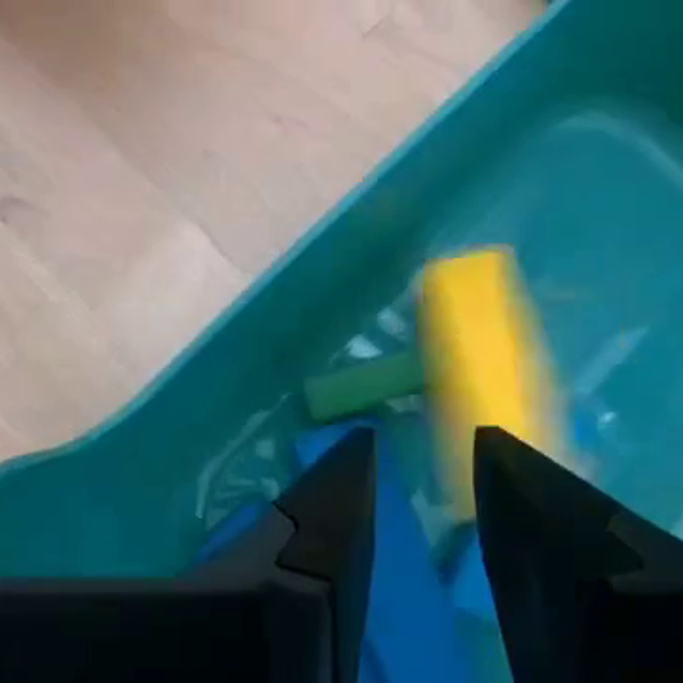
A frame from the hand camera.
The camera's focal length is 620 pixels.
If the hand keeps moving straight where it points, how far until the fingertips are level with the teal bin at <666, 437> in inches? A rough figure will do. 4
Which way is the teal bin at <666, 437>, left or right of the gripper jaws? right
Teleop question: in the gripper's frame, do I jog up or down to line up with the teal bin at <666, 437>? down
